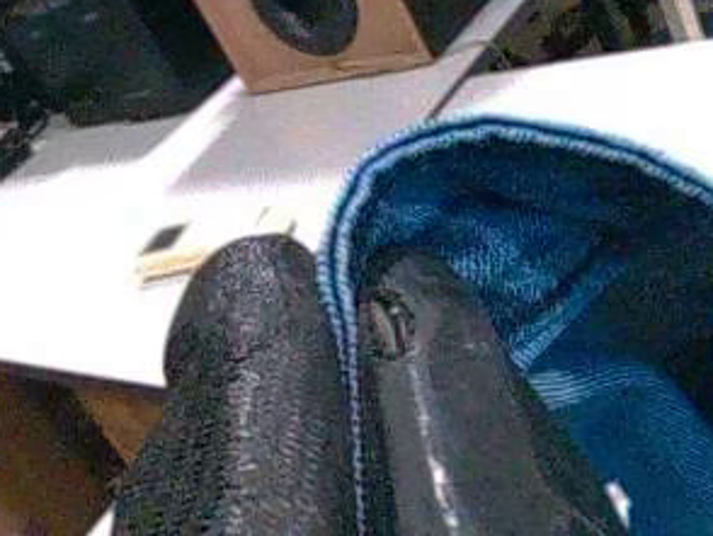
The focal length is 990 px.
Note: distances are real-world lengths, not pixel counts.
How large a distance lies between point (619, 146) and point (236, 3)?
2.649 ft

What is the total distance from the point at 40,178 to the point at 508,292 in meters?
0.998

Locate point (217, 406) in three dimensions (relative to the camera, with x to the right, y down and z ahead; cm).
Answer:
(-1.0, 1.0, 6.8)

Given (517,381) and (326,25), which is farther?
(326,25)

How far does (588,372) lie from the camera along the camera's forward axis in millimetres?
118

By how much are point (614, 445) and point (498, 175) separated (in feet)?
0.141

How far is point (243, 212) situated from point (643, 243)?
64.4 cm

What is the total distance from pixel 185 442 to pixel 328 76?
31.73 inches

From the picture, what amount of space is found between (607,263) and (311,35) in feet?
2.471

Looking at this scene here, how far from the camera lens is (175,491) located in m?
0.064

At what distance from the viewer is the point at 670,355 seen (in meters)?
0.118

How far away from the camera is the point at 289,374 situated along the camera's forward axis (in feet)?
0.234

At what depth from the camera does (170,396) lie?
75 millimetres

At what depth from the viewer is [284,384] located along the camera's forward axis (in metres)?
0.070

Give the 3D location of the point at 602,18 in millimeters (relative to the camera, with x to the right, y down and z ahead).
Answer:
(247, -252, 1011)

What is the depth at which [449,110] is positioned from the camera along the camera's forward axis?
0.720 metres

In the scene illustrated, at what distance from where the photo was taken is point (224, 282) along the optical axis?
0.082 meters

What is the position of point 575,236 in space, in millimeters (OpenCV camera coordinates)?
(22, -3, 105)

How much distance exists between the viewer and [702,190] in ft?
0.293
